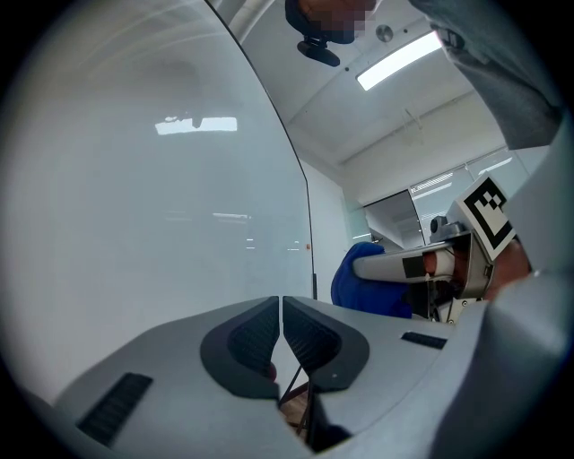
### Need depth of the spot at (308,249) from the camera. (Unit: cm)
65.3 cm

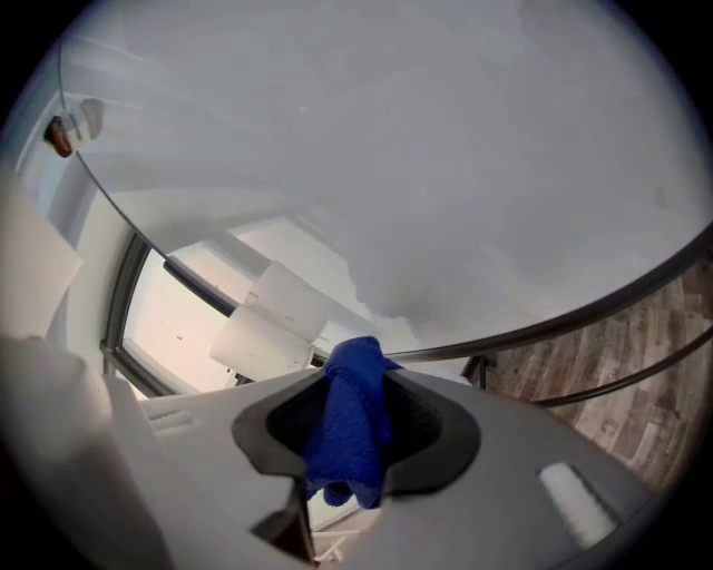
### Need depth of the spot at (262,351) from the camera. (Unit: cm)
16.7 cm

